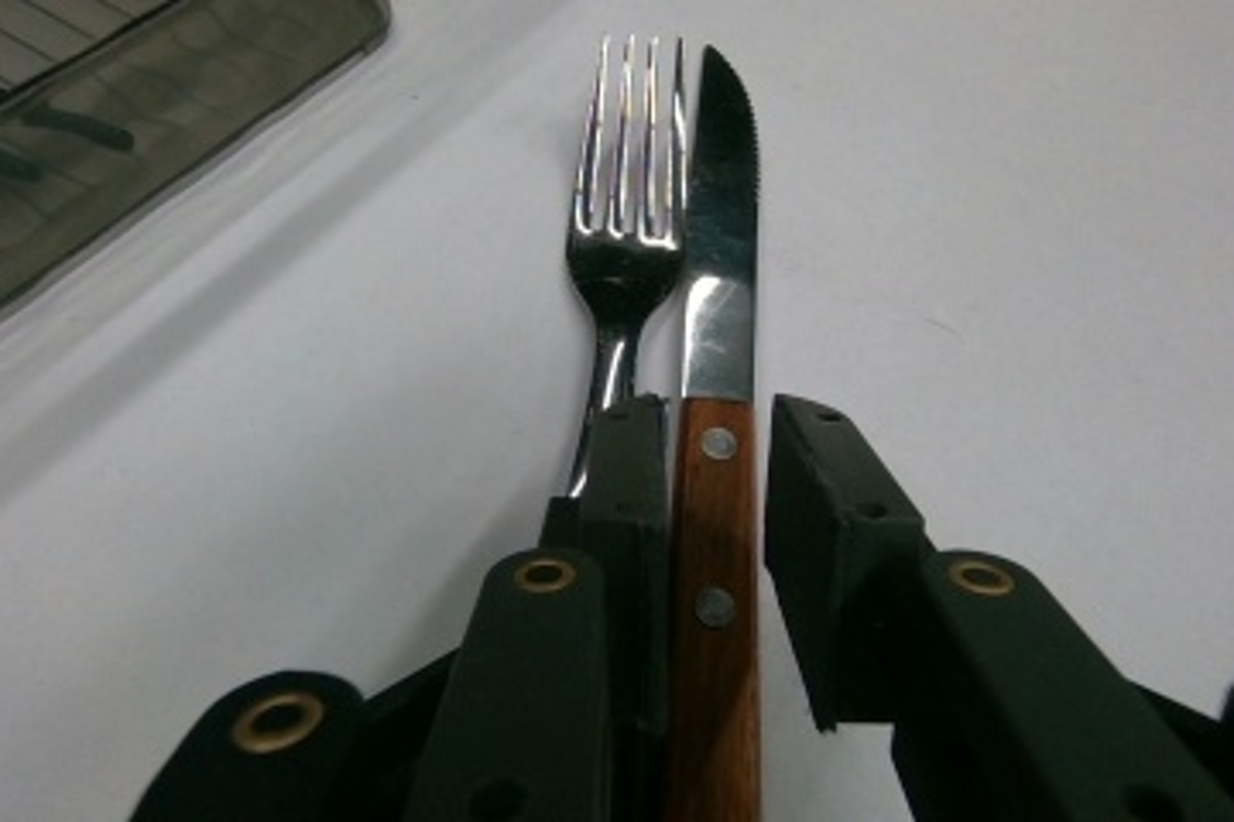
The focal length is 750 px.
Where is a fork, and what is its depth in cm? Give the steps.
Position in the image: (628, 214)
Edge pixels: (570, 267), (676, 267)
Span in pixels = 676 - 570 = 106 px
Physical span ≈ 2.1 cm
Distance from the camera = focal length · physical span / span in pixels = 750 · 2.1 / 106 = 14.9 cm
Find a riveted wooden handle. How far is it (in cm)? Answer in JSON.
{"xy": [714, 738], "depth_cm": 8.4}
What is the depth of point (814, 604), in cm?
7.9
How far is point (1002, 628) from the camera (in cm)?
6.1
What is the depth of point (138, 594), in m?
0.12
